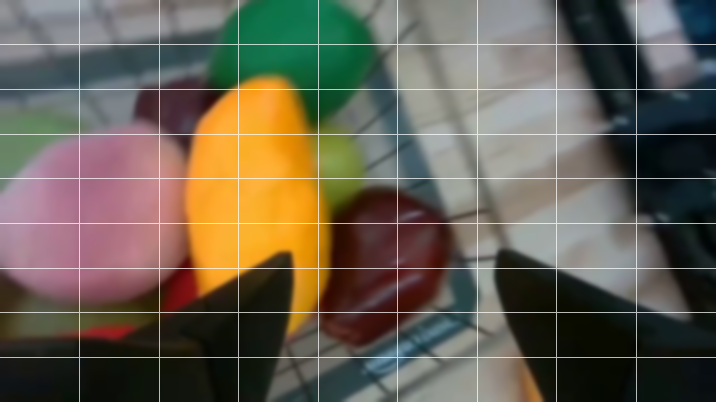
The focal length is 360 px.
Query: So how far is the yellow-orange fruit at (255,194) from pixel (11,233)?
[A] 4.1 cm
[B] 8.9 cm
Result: [B] 8.9 cm
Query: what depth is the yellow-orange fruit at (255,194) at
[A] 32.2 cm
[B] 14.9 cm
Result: [B] 14.9 cm
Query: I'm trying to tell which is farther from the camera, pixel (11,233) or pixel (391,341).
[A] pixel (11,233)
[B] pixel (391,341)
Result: [B] pixel (391,341)
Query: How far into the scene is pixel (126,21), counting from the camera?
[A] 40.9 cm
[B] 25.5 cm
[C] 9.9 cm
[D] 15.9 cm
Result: [B] 25.5 cm
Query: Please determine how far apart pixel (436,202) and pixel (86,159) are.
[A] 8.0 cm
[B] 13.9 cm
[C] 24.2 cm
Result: [C] 24.2 cm
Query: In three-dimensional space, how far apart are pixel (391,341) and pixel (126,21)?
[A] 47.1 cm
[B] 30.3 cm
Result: [B] 30.3 cm
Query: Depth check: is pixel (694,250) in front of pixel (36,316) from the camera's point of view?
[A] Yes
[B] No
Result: [B] No
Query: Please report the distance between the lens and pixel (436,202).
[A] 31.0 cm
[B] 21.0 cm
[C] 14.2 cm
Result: [A] 31.0 cm
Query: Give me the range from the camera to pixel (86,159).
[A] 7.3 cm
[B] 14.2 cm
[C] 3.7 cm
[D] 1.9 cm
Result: [B] 14.2 cm
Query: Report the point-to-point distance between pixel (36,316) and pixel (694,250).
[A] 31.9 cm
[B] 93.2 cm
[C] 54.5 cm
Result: [C] 54.5 cm
